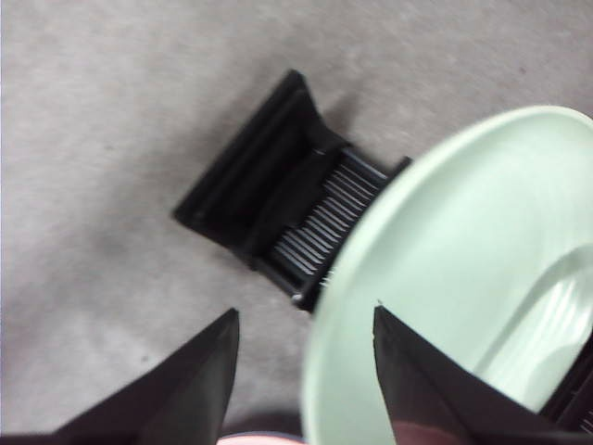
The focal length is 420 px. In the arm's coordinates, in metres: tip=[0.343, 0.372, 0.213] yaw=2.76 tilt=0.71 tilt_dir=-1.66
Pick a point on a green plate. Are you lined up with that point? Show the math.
Green plate: pixel (463, 260)
Where the gripper would land if lowered vertically: (320, 325)
Offset right in the image ~ 0.057 m
Offset up in the image ~ 0.035 m
Image right, in the arm's axes = (cos(yaw), sin(yaw)) = (cos(2.76), sin(2.76)) = (-0.928, 0.372)
Image up, in the arm's axes = (-sin(yaw), cos(yaw)) = (-0.372, -0.928)
Move = offset right * image right + offset up * image up = 0.057 * (-0.928, 0.372) + 0.035 * (-0.372, -0.928) = (-0.066, -0.011) m
New position = tip + move = (0.343, 0.372) + (-0.066, -0.011) = (0.277, 0.361) m
Distance to move = sqrt((-0.066)**2 + (-0.011)**2) = 0.067 m
Lined up (within 0.02 m)? 0.067 >= 0.02, so no
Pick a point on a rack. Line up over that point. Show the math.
Rack: pixel (268, 194)
Where the gripper would land if lowered vertically: (320, 325)
Offset right in the image ~ -0.057 m
Offset up in the image ~ 0.094 m
Image right, in the arm's axes = (cos(yaw), sin(yaw)) = (cos(2.76), sin(2.76)) = (-0.928, 0.372)
Image up, in the arm's axes = (-sin(yaw), cos(yaw)) = (-0.372, -0.928)
Move = offset right * image right + offset up * image up = -0.057 * (-0.928, 0.372) + 0.094 * (-0.372, -0.928) = (0.018, -0.108) m
New position = tip + move = (0.343, 0.372) + (0.018, -0.108) = (0.361, 0.264) m
Distance to move = sqrt(0.018**2 + (-0.108)**2) = 0.109 m
Lined up before moving (within 0.02 m)? 0.109 >= 0.02, so no
